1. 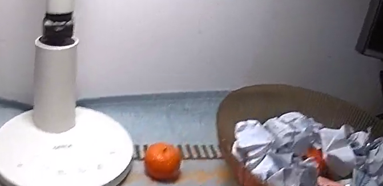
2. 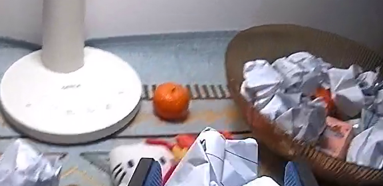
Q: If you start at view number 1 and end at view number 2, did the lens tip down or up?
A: down
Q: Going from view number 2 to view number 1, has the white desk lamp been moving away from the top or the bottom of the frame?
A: the top
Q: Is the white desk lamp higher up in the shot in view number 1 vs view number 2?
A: no
